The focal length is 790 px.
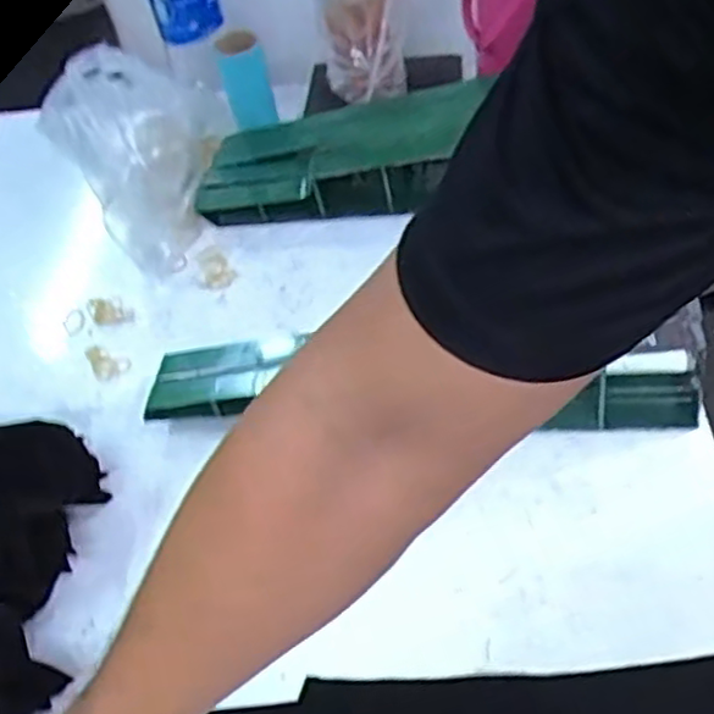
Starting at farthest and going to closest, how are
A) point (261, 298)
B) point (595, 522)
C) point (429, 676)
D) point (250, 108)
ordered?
point (250, 108) > point (261, 298) > point (595, 522) > point (429, 676)

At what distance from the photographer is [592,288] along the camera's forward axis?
227 millimetres

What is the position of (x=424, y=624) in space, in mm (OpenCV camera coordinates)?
(50, 199, 593)

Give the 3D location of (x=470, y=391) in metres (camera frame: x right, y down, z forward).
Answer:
(0.039, 0.012, 0.271)

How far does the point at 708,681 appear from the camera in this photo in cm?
54.7

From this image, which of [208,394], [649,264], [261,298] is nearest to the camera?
[649,264]

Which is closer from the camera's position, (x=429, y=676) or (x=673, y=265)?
(x=673, y=265)

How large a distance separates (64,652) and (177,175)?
1.603 ft

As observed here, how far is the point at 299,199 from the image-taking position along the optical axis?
889 millimetres

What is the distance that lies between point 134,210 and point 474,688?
0.591m

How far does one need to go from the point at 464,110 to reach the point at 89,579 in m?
0.592

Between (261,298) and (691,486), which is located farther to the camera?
(261,298)

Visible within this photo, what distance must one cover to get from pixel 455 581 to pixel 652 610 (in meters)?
0.144

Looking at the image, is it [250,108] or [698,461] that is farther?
[250,108]

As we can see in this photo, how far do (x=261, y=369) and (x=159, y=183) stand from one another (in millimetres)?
276

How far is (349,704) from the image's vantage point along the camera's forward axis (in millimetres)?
568

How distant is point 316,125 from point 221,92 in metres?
0.243

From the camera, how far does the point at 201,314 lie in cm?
82.5

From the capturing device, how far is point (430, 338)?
262 mm

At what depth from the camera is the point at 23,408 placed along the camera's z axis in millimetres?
767

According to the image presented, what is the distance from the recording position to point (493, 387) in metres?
0.266

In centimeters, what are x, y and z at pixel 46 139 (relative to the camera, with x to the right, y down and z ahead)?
(-32.0, -22.4, 82.2)

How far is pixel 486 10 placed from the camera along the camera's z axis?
2.664 feet
